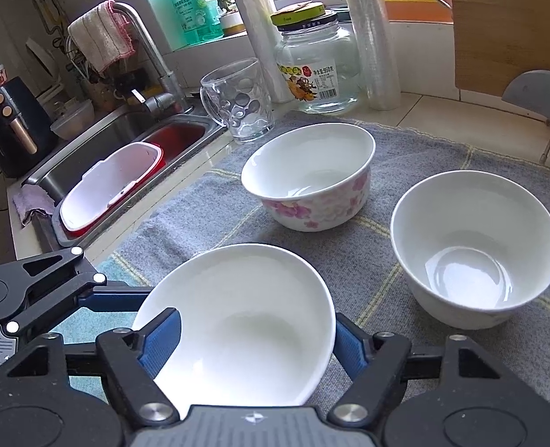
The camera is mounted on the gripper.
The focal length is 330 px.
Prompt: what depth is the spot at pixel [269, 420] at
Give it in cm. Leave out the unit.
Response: 5.3

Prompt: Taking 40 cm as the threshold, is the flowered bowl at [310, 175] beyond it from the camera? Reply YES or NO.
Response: NO

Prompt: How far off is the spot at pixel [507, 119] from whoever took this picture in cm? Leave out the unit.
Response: 31.5

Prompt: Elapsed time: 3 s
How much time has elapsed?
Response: 3 seconds have elapsed.

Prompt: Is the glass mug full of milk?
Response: No, it looks empty.

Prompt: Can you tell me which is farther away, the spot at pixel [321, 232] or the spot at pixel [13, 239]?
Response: spot at pixel [13, 239]

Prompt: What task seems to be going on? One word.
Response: Grasping

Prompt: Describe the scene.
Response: A black gripper with blue pads is around a white bowl on a grey cloth, with two more bowls nearby, one of them with a pink floral pattern. Behind them are a clear glass mug and a glass jar with a yellow-green lid. On the left is a sink with a white and red basin in it, and a cloth hangs near the faucet.

